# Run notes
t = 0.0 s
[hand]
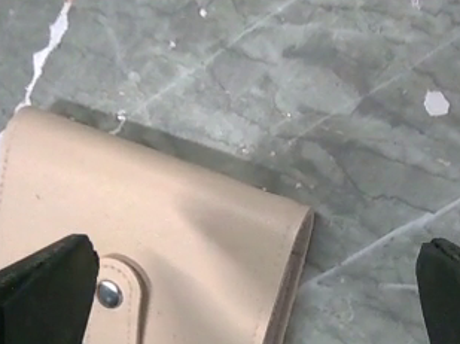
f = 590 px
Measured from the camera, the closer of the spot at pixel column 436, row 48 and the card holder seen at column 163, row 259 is the spot at pixel column 436, row 48.
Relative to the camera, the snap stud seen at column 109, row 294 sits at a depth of 19 centimeters.
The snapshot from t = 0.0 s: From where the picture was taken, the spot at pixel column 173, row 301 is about 19 centimeters away.
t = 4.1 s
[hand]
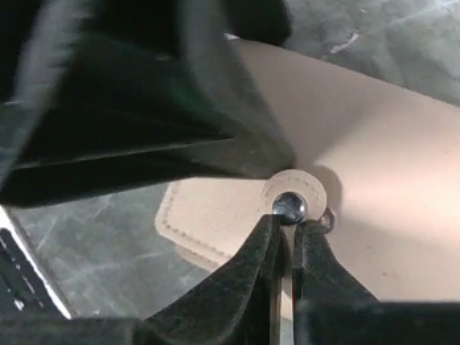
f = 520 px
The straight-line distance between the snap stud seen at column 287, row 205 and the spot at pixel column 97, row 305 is 11 centimeters.
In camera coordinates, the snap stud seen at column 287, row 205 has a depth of 15 centimeters.
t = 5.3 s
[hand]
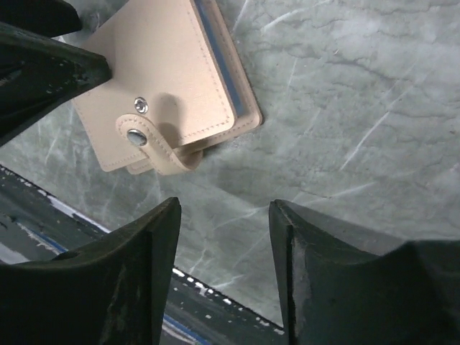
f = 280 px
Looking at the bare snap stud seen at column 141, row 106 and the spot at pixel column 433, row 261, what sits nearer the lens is the spot at pixel column 433, row 261.
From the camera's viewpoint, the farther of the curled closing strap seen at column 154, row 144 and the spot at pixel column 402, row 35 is the curled closing strap seen at column 154, row 144.
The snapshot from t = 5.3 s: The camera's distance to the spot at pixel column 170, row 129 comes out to 14 centimeters.
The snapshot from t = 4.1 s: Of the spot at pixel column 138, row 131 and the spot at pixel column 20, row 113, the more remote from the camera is the spot at pixel column 138, row 131.
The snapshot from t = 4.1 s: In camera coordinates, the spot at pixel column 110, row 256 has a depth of 22 centimeters.
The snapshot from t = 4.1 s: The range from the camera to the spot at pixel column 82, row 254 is 23 centimeters.
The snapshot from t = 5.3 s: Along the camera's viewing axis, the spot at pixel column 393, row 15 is 10 centimeters out.
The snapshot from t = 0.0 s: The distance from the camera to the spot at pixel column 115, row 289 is 19 centimeters.
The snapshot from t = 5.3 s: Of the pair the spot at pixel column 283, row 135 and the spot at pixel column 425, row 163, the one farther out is the spot at pixel column 283, row 135.
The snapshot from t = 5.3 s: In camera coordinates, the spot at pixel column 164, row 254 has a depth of 11 centimeters.
